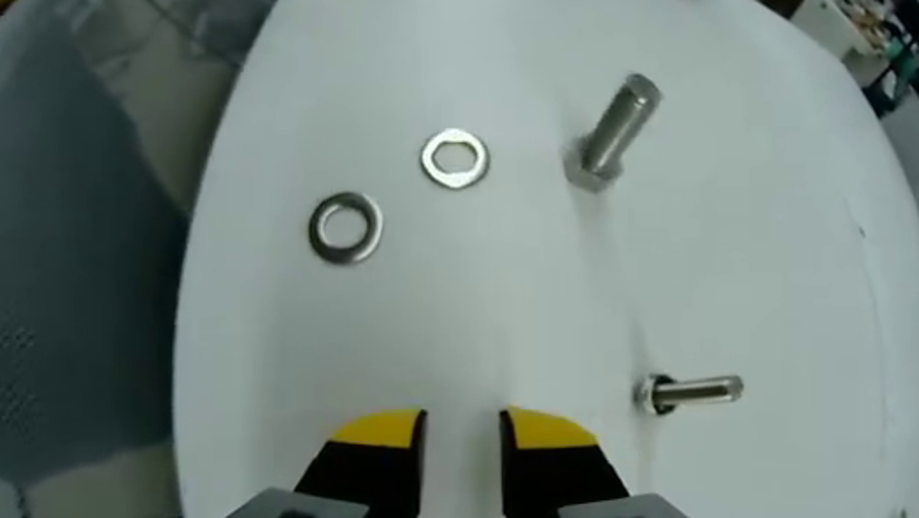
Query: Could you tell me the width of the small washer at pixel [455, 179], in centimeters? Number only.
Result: 3.5
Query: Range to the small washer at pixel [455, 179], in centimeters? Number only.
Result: 18.3
